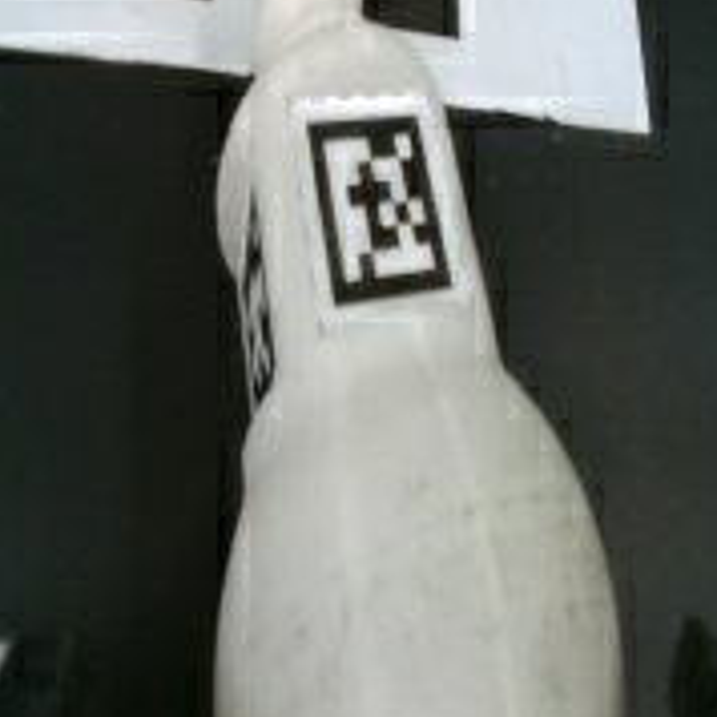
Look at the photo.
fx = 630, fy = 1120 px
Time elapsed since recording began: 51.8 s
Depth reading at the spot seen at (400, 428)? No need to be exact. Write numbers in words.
eight centimetres
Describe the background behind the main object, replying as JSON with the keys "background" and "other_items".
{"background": "plain, very dark surface", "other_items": "white sheet with black markings near the top"}
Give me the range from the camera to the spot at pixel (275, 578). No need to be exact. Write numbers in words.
eight centimetres
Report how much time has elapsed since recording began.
51.8 seconds
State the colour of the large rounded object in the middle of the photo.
It is white, or a slightly greyish off-white.
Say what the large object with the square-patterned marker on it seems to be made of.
It seems to be made of smooth, hard plastic.
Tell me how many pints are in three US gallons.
There are 24 US pints in three US gallons.
